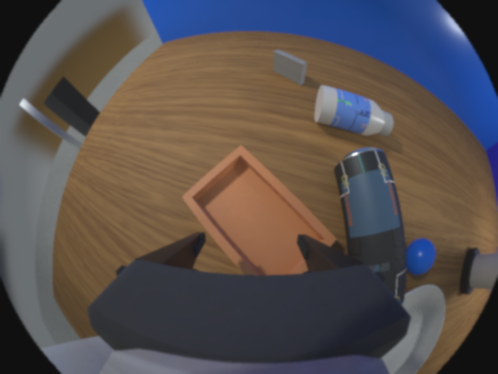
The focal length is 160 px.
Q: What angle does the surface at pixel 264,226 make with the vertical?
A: ~90 degrees
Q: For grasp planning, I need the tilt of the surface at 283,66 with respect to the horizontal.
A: ~90 degrees
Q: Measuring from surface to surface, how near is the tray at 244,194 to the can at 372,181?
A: ~1 centimeter
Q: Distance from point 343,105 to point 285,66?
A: ~11 centimeters
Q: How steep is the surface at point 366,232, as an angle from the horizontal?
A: ~52 degrees
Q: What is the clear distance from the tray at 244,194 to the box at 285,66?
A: ~14 centimeters
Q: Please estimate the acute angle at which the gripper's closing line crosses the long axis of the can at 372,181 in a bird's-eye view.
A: ~84 degrees
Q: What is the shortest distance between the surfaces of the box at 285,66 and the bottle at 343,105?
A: ~4 centimeters
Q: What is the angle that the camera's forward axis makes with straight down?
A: ~18 degrees
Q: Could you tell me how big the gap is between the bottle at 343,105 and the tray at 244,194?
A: ~8 centimeters
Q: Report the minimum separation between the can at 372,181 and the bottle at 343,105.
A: ~4 centimeters
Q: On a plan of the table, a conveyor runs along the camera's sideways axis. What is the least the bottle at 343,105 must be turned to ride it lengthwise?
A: ~13 degrees
